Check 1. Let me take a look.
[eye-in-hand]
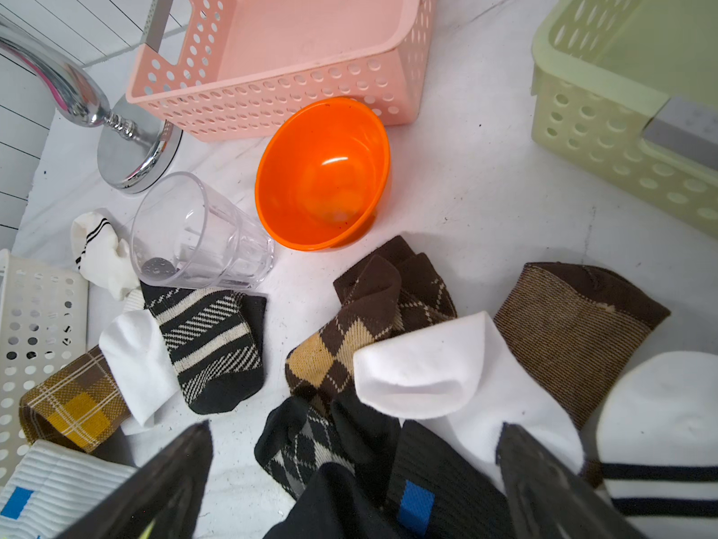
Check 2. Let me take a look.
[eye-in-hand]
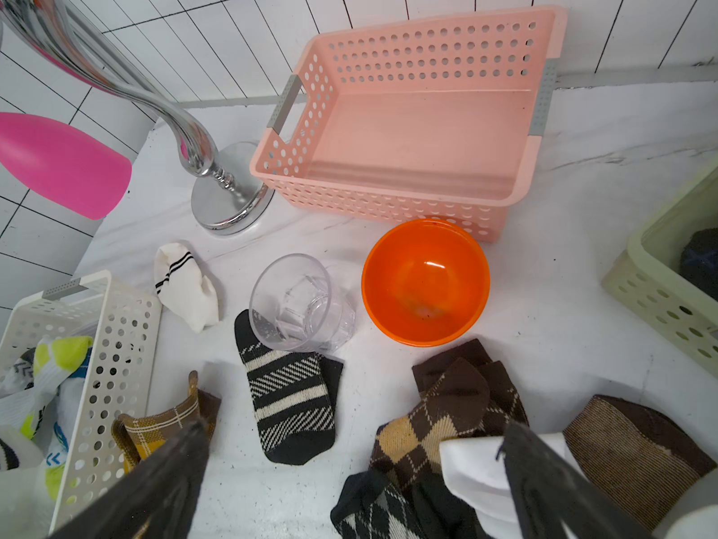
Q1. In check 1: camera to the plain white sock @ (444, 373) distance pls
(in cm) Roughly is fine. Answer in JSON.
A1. {"value_cm": 17}

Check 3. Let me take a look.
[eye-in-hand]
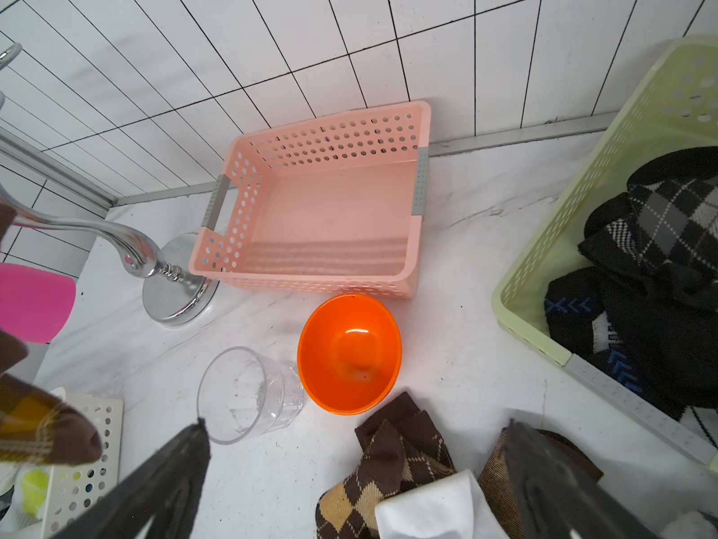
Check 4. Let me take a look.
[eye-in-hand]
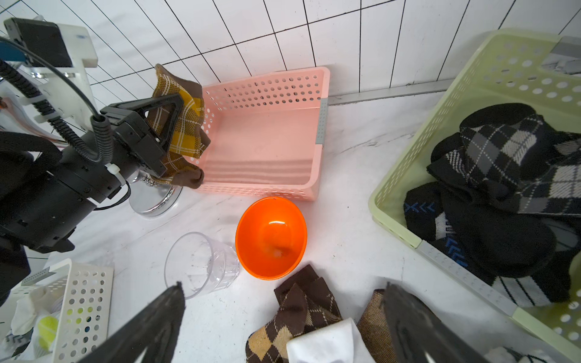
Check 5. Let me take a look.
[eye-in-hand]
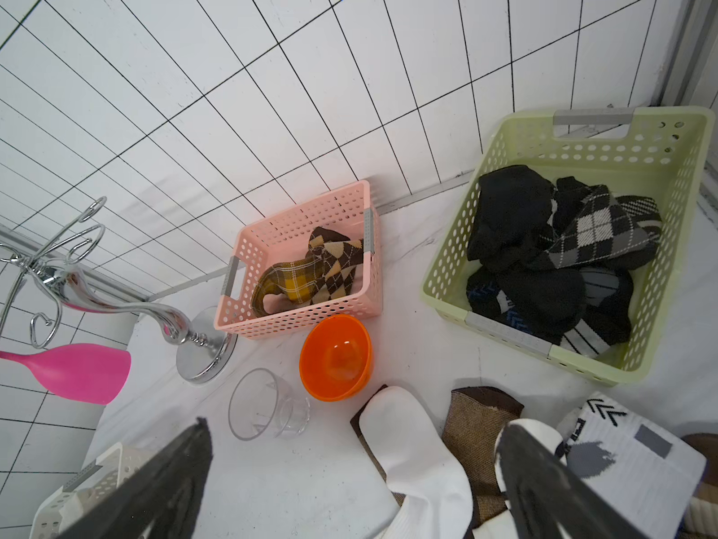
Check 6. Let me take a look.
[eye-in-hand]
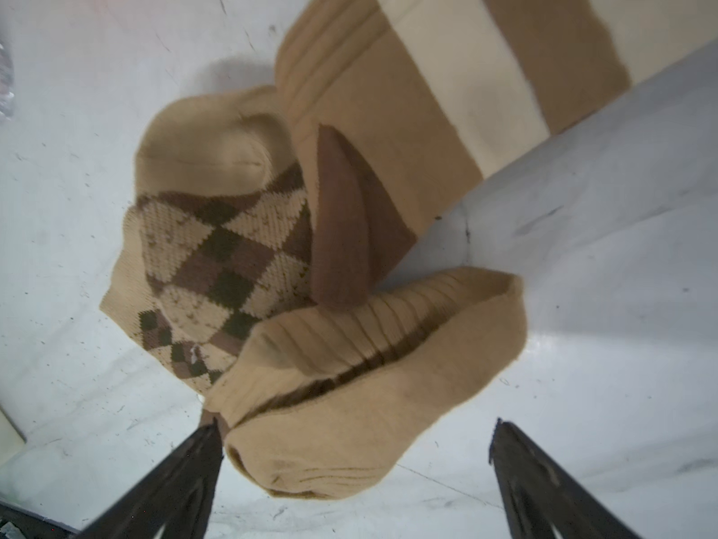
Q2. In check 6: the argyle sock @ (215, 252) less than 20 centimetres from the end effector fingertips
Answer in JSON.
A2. {"value": true}

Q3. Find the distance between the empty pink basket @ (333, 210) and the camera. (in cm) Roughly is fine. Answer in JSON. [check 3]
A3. {"value_cm": 44}

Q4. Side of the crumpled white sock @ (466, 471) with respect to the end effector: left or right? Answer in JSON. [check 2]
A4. {"value": "right"}

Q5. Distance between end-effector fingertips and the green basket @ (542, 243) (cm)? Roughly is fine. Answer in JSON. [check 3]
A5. {"value_cm": 25}

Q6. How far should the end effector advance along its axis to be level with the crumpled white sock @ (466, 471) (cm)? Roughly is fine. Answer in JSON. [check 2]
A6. {"value_cm": 7}

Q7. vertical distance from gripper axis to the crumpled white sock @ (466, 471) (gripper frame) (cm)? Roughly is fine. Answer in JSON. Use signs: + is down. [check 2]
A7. {"down_cm": 13}

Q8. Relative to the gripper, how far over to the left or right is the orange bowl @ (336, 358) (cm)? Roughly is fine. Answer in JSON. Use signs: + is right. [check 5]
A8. {"right_cm": -3}

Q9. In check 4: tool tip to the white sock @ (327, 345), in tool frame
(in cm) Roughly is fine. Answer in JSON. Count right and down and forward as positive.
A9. {"right_cm": 5, "down_cm": 18, "forward_cm": 7}

